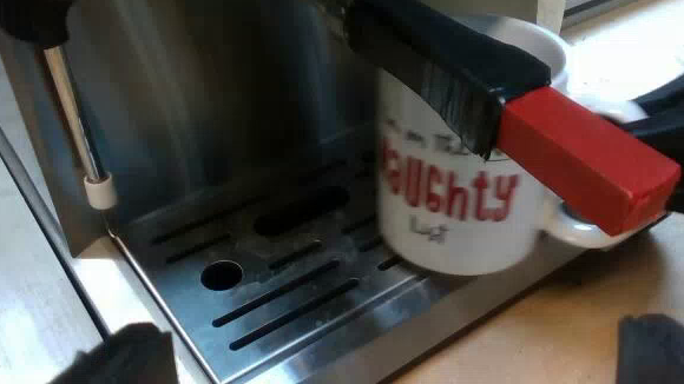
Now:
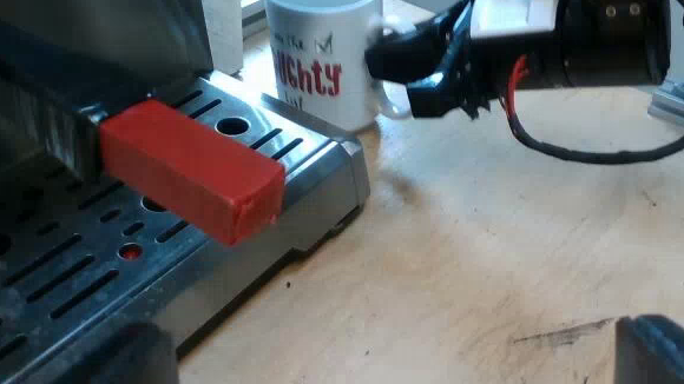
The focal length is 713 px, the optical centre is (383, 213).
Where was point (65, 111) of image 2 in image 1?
[477, 89]
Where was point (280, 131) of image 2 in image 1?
hidden
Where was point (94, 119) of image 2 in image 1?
[501, 100]
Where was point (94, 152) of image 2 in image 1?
[494, 130]
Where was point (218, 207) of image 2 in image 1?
[613, 197]
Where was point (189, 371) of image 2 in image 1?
[478, 343]
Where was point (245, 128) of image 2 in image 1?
hidden
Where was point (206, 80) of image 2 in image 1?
hidden
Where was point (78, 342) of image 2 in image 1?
[399, 294]
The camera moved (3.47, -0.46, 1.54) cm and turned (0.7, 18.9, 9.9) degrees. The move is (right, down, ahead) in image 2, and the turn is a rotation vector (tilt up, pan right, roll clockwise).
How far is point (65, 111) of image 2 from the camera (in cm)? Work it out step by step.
Match in image 1: (477, 89)
Lens distortion: small
With the camera's turn undone = (477, 89) rotated by (-0.7, -18.9, -9.9) degrees = (218, 102)
Parallax in x = 218 − 65 = 153 px
Pixels from centre = 218 − 383 = -165 px
Depth = (focal length × move right − pixels from centre × move ahead) ÷ parallax = (713 × 3.47 − (-165) × 1.54) ÷ 153 = (2474.11 − (-254.1)) ÷ 153 = 2728.21 ÷ 153 = 17.8 cm
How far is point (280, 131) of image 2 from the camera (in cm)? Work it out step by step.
Match in image 1: hidden, so can't triangulate
Estimated depth ≈ 43.1 cm
